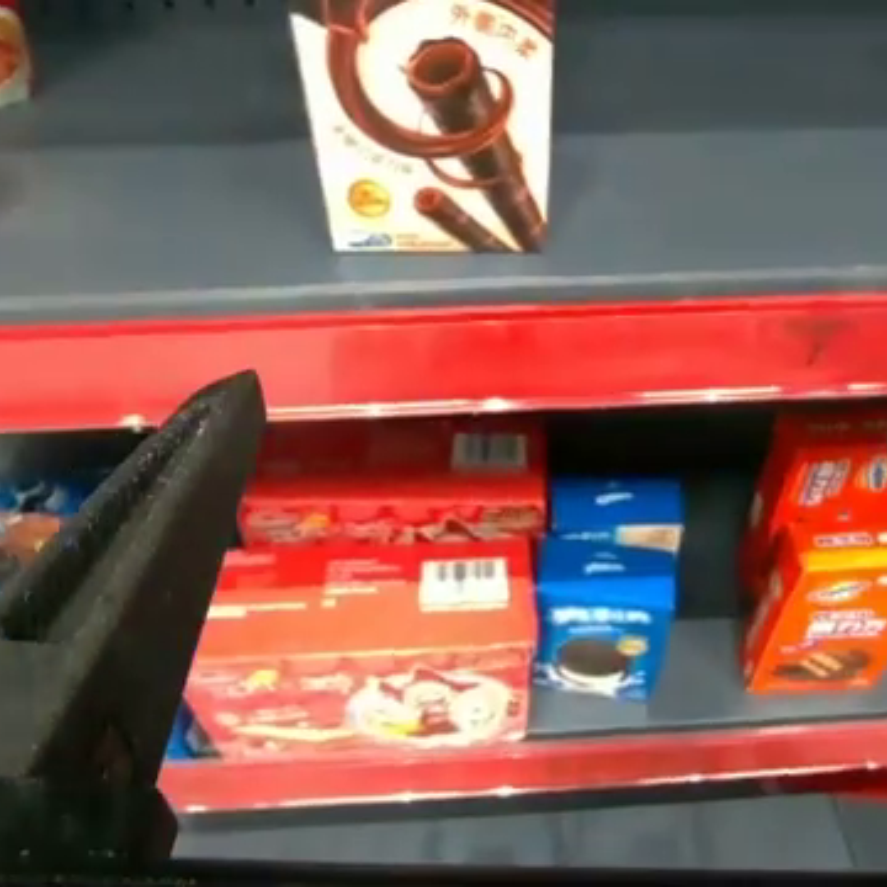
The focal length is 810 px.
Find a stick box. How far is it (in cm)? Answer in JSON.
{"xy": [427, 124], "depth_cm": 28.2}
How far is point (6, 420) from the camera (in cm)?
29.5
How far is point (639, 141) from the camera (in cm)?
38.5
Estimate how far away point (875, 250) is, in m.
0.325
